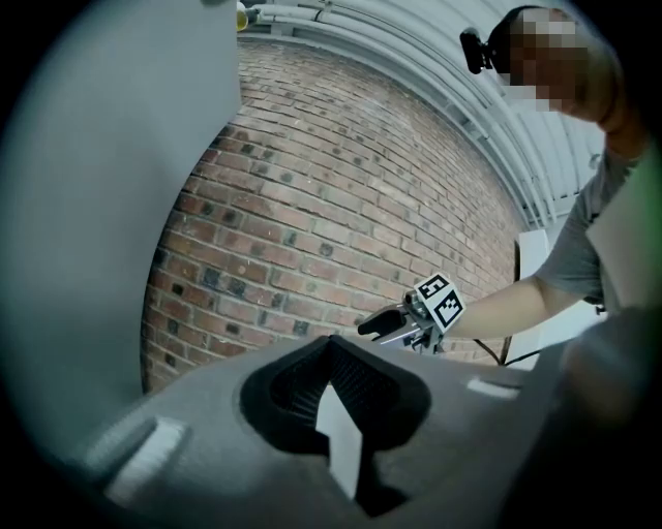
As far as I can tell, pixel 187,308 is 13.3 in from the camera.
In camera coordinates, pixel 417,292 has a depth of 11.2 in.
Pixel 340,219 lies at a distance from pixel 370,159 of about 11.6 in.
